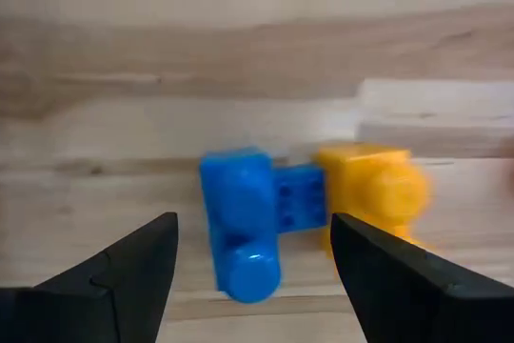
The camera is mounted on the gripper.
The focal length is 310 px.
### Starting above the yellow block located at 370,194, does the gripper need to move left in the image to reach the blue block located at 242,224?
yes

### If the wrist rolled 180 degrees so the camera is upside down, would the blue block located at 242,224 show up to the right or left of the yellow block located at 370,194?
right

